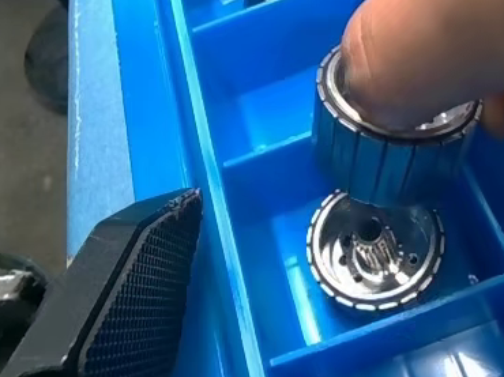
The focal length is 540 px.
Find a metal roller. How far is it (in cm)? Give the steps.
Position in the image: (384, 168)
Edge pixels: (315, 112), (458, 166)
Size in pixels = sqrt((458 - 315)^2 + (166 - 112)^2) = 153 px
Physical size: about 3.2 cm
Depth = focal length * physical size / size in pixels = 540 * 3.2 / 153 = 11.3 cm
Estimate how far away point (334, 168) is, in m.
0.116
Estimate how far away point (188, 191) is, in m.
0.098
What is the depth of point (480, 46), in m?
0.073
